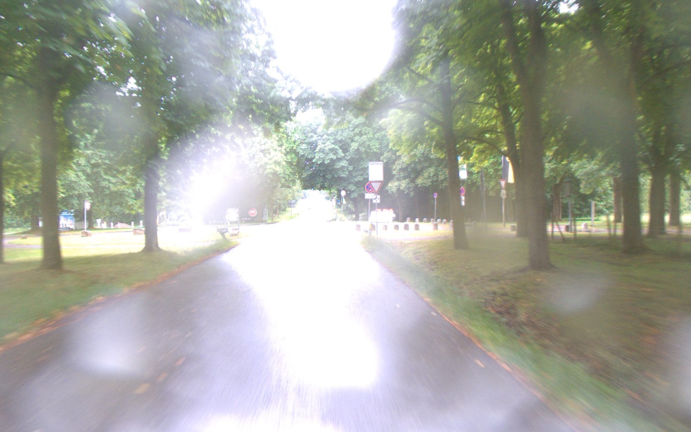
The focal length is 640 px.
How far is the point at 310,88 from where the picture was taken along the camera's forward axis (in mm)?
23540

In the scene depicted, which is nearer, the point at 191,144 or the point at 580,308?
the point at 580,308

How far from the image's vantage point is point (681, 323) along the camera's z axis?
914cm

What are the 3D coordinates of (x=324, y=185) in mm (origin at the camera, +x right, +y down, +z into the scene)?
(-2457, -3470, 75723)

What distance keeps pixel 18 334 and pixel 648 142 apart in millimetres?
28546

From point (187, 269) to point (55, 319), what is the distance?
7.52 metres

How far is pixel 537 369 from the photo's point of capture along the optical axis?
6464 mm

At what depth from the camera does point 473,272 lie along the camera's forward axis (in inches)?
744

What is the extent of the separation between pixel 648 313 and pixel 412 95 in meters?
20.2

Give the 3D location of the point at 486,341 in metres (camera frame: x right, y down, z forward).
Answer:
(1.78, 1.52, 8.17)

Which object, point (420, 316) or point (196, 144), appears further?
point (196, 144)

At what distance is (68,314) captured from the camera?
1008 cm

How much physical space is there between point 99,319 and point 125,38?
15.4 ft

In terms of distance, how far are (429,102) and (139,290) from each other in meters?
15.8

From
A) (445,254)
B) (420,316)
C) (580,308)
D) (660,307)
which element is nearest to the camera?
(420,316)

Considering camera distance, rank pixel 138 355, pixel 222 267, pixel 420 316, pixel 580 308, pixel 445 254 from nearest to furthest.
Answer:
1. pixel 138 355
2. pixel 420 316
3. pixel 580 308
4. pixel 222 267
5. pixel 445 254

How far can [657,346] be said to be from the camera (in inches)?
331

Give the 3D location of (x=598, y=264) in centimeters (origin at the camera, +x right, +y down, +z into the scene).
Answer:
(718, 130, 1833)

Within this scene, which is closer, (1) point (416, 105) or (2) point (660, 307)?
(2) point (660, 307)

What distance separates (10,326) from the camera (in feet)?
27.7

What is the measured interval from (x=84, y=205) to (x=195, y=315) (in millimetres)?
58475

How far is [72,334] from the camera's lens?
8026 millimetres

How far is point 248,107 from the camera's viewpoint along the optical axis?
24.9 meters
